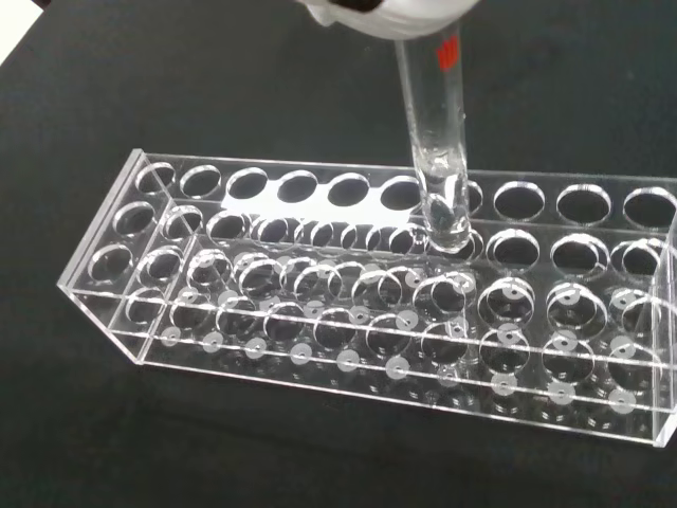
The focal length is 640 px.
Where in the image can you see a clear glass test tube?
(435, 138)

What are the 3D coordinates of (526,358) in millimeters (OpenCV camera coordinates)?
(77, 43, 270)

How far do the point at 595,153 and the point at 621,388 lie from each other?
0.142m

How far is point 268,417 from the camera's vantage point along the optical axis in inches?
11.80

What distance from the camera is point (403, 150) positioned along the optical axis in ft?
1.251

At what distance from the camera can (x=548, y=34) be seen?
416mm

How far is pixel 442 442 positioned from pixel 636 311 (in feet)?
0.314

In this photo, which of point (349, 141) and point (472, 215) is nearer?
point (472, 215)

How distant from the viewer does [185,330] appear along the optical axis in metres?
0.320

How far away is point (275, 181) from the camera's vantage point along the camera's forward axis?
295 millimetres

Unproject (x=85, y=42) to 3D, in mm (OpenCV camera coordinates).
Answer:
(-201, -166, 510)

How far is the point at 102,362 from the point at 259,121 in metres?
0.180

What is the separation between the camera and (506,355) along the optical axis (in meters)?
0.275

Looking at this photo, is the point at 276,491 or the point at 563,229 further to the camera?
the point at 276,491

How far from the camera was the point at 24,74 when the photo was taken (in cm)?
50.0

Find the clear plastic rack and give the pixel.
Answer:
[317,318]

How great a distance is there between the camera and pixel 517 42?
417 mm

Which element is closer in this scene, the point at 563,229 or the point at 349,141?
the point at 563,229
